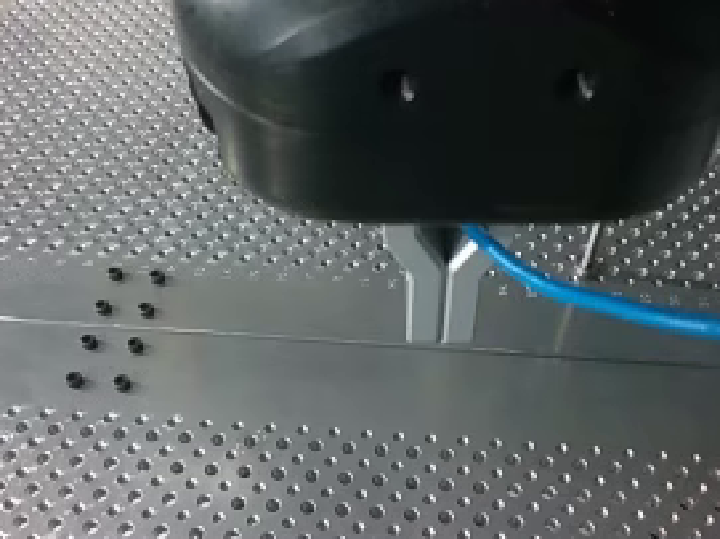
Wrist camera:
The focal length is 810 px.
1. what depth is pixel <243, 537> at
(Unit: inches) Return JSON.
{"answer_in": 17.8}
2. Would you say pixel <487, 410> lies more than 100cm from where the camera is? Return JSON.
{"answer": false}
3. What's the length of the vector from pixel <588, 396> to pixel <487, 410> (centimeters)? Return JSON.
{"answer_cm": 6.7}
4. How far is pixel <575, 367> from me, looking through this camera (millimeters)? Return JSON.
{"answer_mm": 529}
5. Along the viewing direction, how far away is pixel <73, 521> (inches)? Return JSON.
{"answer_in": 18.1}
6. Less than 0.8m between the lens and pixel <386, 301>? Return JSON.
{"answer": true}
